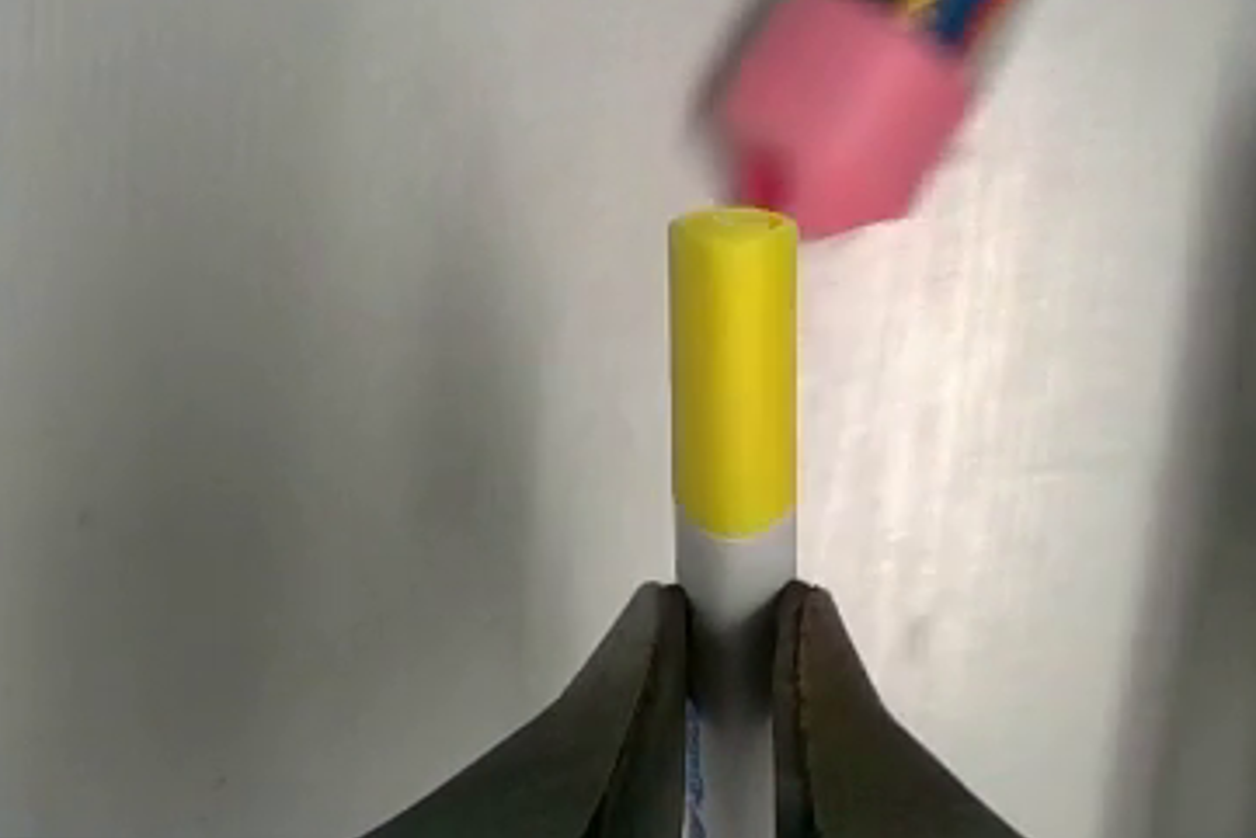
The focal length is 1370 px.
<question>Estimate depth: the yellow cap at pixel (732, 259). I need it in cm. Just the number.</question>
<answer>12.5</answer>
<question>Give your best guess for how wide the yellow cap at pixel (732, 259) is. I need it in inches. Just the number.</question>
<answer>0.5</answer>
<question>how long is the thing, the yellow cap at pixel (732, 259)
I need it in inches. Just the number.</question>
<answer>1.3</answer>
